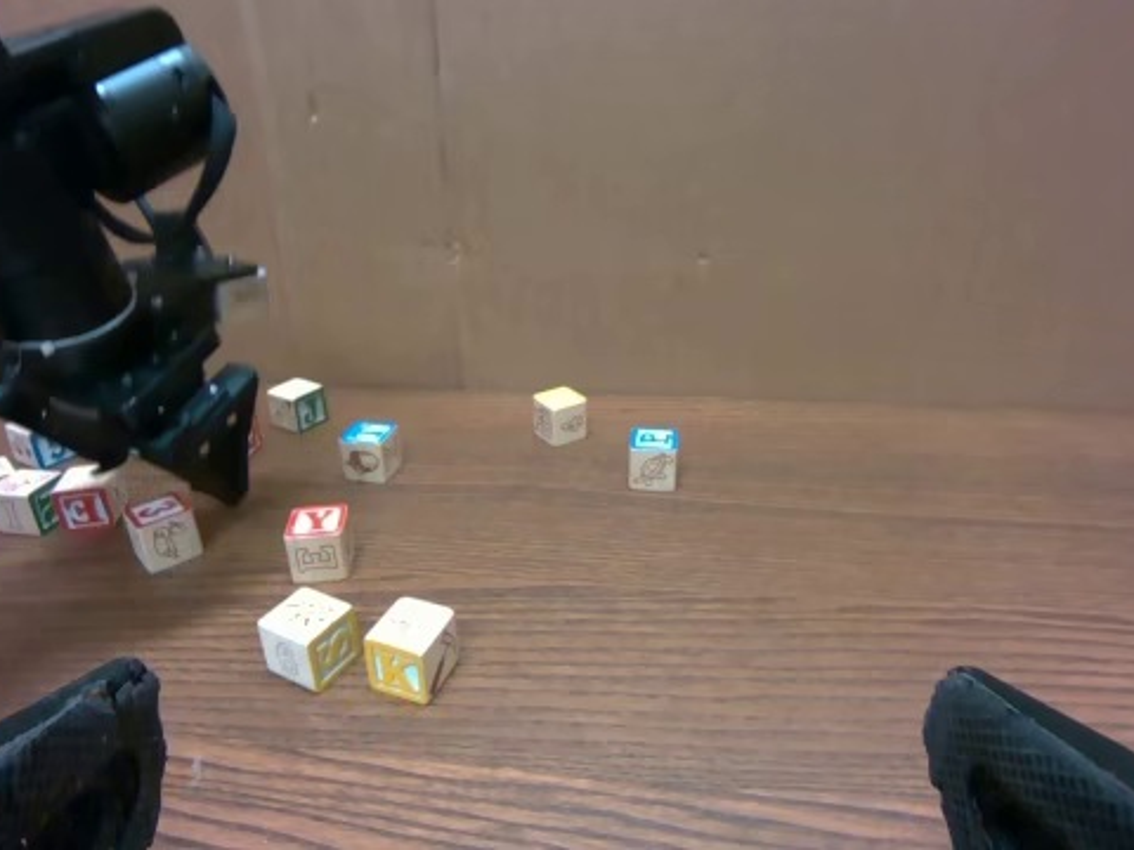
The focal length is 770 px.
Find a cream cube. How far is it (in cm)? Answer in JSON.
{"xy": [310, 626], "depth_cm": 33.5}
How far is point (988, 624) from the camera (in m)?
0.372
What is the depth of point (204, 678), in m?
0.351
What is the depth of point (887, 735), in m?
0.312
